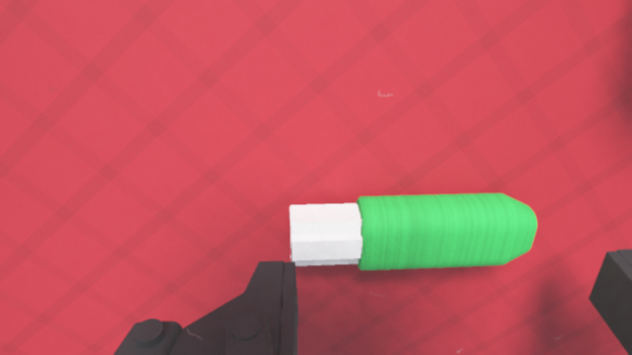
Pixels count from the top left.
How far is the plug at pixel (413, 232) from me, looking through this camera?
about 9.5 cm
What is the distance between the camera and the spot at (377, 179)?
about 10.2 cm
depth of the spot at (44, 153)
about 9.4 cm
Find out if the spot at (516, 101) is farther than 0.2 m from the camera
no
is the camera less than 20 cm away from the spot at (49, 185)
yes
